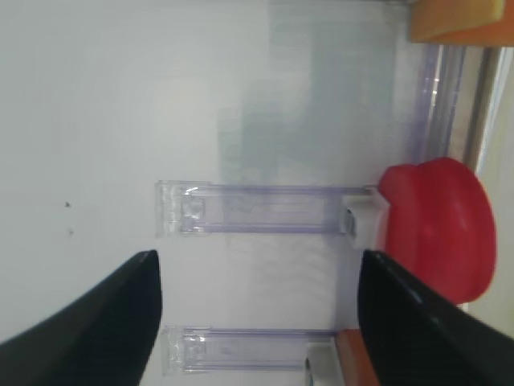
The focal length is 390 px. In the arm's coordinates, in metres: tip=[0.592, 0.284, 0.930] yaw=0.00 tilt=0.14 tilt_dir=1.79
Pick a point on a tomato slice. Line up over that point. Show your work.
Tomato slice: pixel (438, 229)
Where the gripper would land: (264, 163)
Offset right in the picture: about 0.086 m
Offset up in the picture: about -0.017 m
Picture right, in the arm's axes = (cos(yaw), sin(yaw)) = (cos(0.00), sin(0.00)) = (1.000, 0.000)
Picture up, in the arm's axes = (-sin(yaw), cos(yaw)) = (0.000, 1.000)
Move = offset right * picture right + offset up * picture up = 0.086 * (1.000, 0.000) + (-0.017) * (0.000, 1.000) = (0.086, -0.017) m
Goal = tip + move = (0.592, 0.284) + (0.086, -0.017) = (0.678, 0.267) m
Distance to move = sqrt(0.086^2 + (-0.017)^2) = 0.088 m
Lined up before the move (within 0.02 m)? 0.088 >= 0.02, so no
